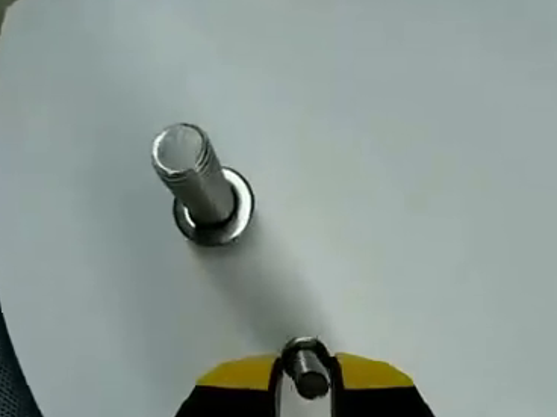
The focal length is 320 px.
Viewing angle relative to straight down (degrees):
18°
